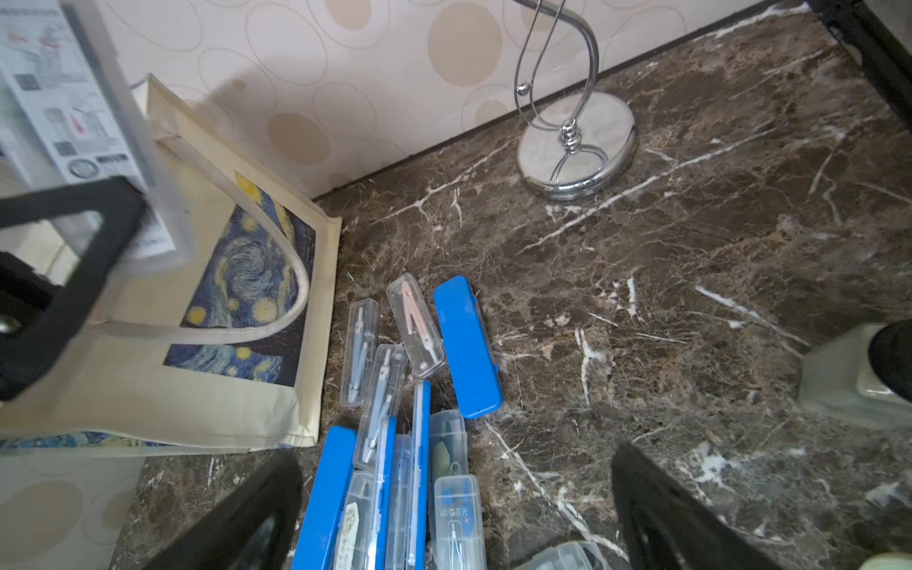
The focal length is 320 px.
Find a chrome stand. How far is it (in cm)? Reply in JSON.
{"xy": [571, 163], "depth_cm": 38.7}
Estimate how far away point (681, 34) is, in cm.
42.3
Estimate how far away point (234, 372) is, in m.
0.35
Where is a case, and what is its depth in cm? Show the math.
Position in the image: (419, 333)
Edges: (399, 331), (432, 320)
Size in the image = sqrt((432 - 399)^2 + (331 - 320)^2) = 35 px
True size ≈ 4.8 cm
Distance from the camera = focal length * true size / size in the image = 320 * 4.8 / 35 = 43.9 cm
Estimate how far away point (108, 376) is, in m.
0.27
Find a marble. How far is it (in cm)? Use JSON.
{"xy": [660, 295], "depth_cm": 31.0}
